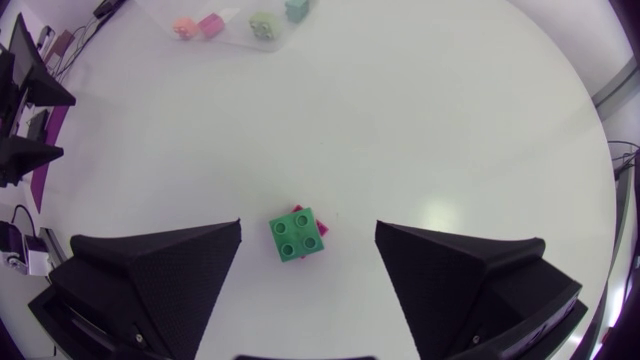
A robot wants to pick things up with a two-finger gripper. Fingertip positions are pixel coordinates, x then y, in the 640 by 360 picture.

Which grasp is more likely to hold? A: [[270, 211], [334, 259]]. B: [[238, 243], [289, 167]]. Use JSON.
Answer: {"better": "A", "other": "misses"}

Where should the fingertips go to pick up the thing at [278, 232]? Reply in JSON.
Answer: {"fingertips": [[270, 245], [333, 223]]}

